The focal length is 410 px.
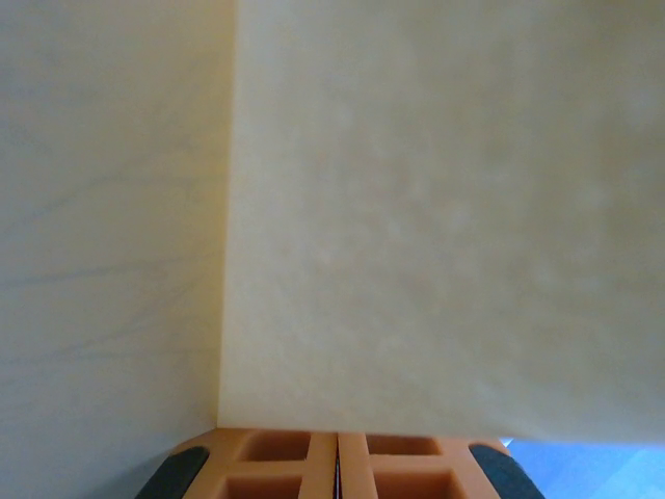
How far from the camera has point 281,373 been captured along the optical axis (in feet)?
0.232

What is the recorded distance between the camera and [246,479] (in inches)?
2.31

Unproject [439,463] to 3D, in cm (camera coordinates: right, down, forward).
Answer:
(1.6, 3.1, 5.9)

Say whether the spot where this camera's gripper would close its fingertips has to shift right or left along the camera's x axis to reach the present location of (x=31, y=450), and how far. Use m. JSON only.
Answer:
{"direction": "left", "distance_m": 0.038}

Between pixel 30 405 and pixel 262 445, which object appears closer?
pixel 30 405

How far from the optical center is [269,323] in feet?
0.225

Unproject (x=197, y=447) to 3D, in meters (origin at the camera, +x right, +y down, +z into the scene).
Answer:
(-0.021, 0.031, 0.064)

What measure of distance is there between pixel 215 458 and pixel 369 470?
0.023 m

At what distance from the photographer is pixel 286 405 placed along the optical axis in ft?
0.236

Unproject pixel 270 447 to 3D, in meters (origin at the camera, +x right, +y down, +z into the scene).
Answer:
(-0.010, 0.035, 0.073)

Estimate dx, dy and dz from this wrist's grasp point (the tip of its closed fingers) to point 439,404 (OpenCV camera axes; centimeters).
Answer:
(1.9, -0.6, -1.8)

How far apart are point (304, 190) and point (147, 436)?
0.146 ft

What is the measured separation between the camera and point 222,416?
0.071 meters

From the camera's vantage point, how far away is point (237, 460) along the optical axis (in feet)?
0.203

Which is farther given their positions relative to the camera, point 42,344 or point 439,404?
point 439,404

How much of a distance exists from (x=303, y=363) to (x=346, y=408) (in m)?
0.012

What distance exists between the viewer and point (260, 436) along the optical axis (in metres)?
0.071

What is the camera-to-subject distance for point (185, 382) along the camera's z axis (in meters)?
0.063

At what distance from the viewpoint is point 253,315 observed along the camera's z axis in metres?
0.068

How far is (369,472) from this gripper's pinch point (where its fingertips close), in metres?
0.037
